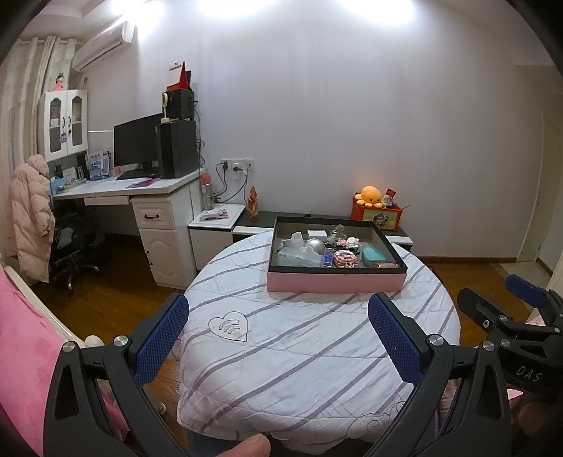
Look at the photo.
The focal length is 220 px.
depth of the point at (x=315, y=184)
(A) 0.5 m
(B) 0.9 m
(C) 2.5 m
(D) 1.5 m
(D)
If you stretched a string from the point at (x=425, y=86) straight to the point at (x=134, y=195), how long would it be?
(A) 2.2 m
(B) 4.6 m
(A)
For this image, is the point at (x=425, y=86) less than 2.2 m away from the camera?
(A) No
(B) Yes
(B)
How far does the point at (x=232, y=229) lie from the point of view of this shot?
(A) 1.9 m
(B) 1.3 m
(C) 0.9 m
(B)
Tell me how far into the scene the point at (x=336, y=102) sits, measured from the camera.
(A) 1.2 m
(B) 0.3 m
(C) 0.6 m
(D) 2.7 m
(A)
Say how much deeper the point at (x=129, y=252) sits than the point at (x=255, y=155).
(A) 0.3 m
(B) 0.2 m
(A)
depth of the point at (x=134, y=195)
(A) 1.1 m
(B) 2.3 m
(A)
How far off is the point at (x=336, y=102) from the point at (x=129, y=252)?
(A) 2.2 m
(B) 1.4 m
(A)
